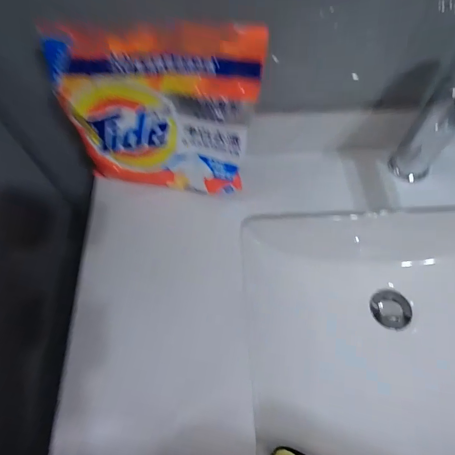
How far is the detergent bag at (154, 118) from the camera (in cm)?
34.6
